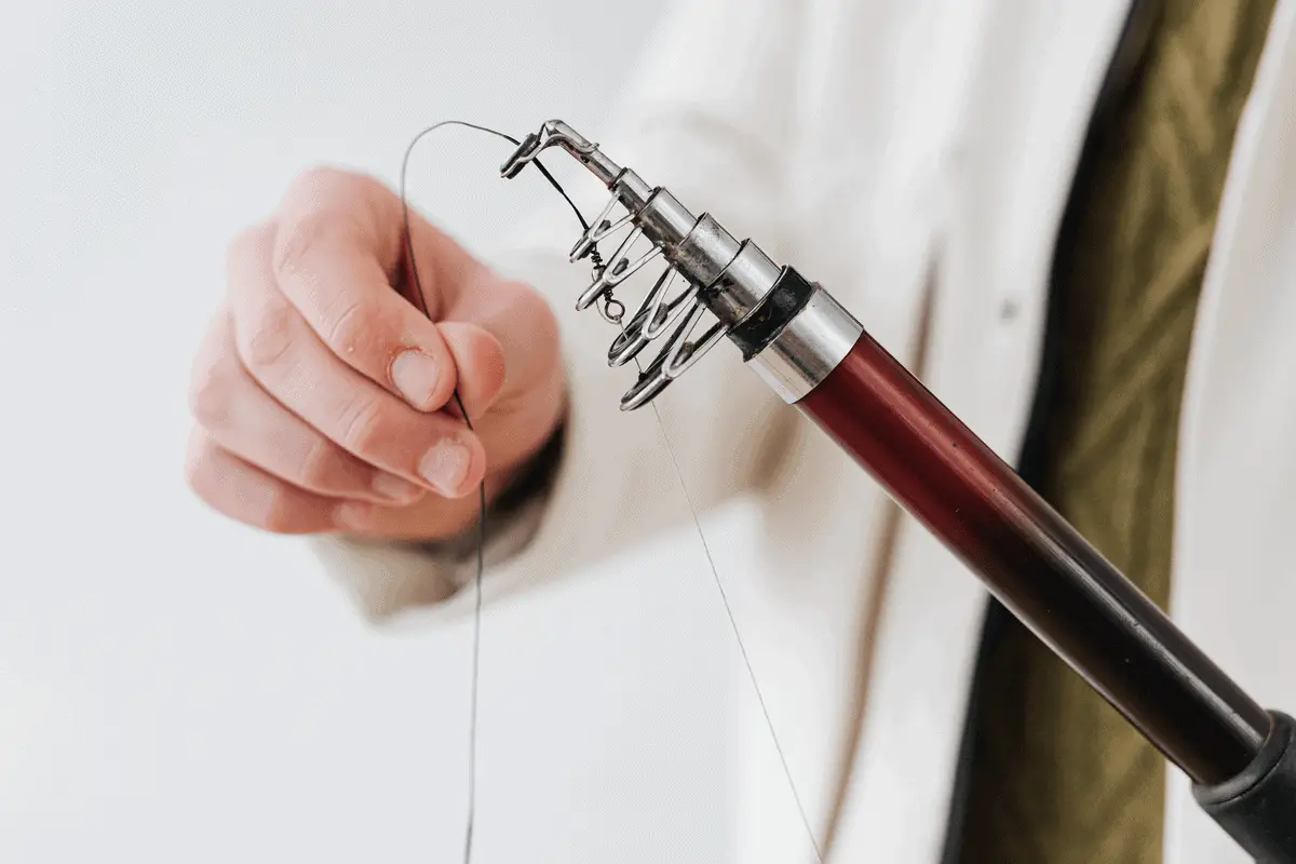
Pick the nearer of the glossy rod shaft and the spot at column 81, row 62.
(A) the spot at column 81, row 62
(B) the glossy rod shaft
Answer: B
Estimate the camera's range to the spot at column 61, row 61.
(A) 9 cm
(B) 13 cm
(C) 20 cm
(D) 31 cm
Answer: D
What is the distance between the camera and the spot at column 390, row 146?
(A) 35 cm
(B) 22 cm
Answer: A
Taking depth into account, what's the distance between the spot at column 118, row 163 and the glossy rod shaft near column 1038, row 563?
(A) 15 cm
(B) 27 cm
Answer: B
Measure the straight-line distance from the spot at column 81, row 62 to the spot at column 390, row 146.
(A) 9 cm
(B) 12 cm
(C) 26 cm
(D) 18 cm
Answer: A
